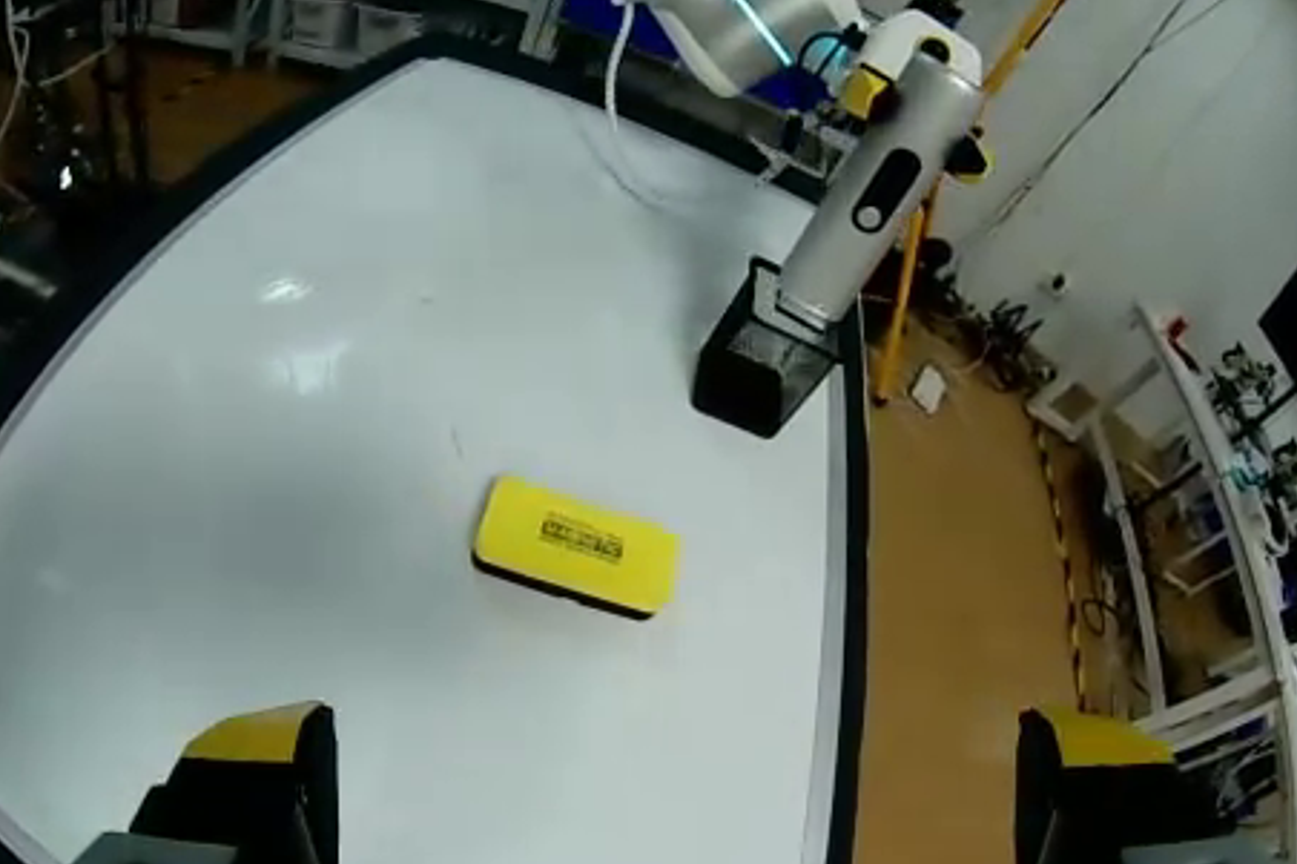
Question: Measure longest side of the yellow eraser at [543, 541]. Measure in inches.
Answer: 4.3in

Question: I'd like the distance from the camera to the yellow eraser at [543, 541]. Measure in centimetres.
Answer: 31.6cm

